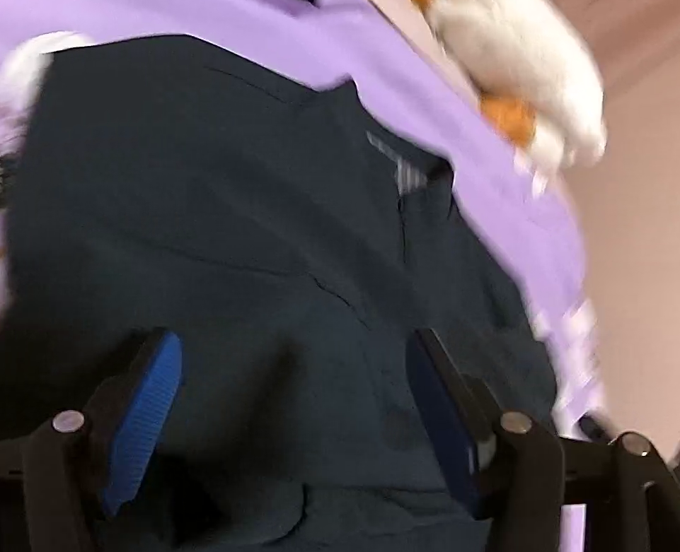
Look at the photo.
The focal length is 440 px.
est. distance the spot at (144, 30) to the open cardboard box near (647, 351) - not found
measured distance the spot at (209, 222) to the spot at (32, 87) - 0.128 metres
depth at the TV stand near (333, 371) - not in this picture
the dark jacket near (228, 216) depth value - 0.217 metres
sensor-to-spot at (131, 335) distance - 0.151 metres
